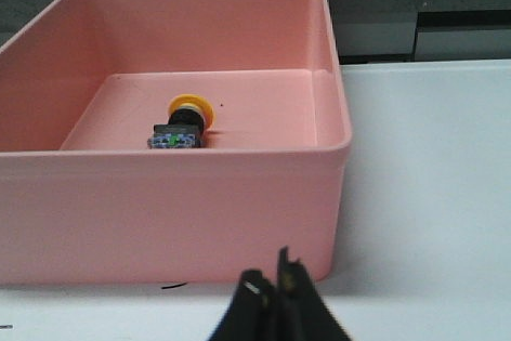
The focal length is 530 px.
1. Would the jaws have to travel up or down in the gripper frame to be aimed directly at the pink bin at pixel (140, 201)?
down
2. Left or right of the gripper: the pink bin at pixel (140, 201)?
left
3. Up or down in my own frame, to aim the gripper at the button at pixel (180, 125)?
down
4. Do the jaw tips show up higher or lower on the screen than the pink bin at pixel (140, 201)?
lower
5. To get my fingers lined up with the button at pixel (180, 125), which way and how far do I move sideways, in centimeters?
left: 7
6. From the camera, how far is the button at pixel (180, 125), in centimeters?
42
